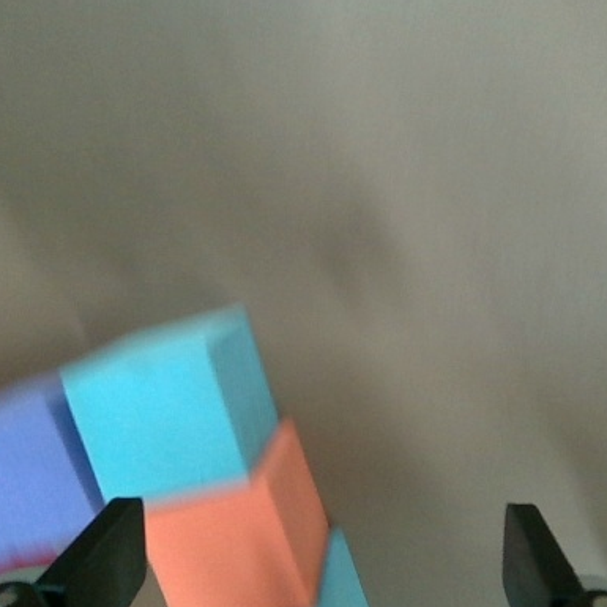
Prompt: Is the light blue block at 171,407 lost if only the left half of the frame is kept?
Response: no

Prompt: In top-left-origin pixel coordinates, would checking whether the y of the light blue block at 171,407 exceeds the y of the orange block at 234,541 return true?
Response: no

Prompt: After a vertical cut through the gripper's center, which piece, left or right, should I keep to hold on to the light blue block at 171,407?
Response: left

